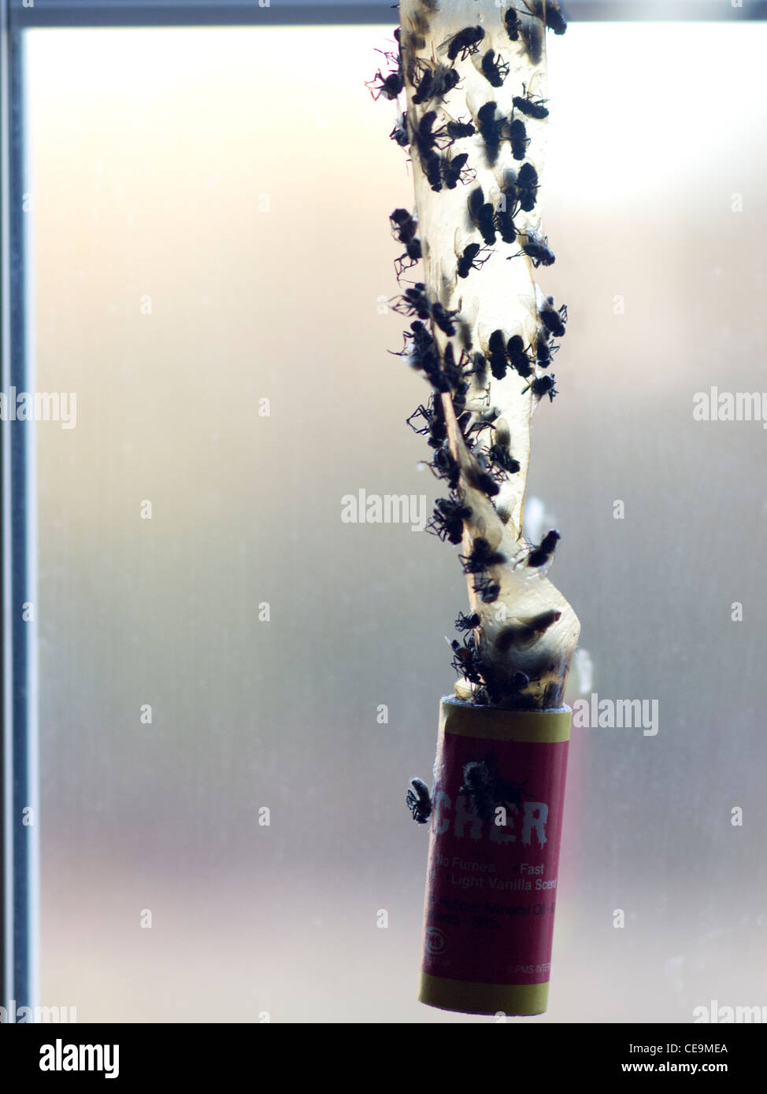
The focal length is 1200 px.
Prompt: Is the camera more than 0.09 m away from the cardboard tube at pixel 494,860?
Response: yes

Prompt: depth from camera for the surface at 463,478
I need it in meters. No need to be exact.
Response: about 0.23 m

Prompt: Measure the straight-line distance from the cardboard tube at pixel 494,860 to the surface at 699,330. I need it in meters. No need to be exact.
Response: about 0.14 m

Prompt: What's the range from the camera to the surface at 688,637? I need it in meters. No need to be exact.
Response: about 0.29 m

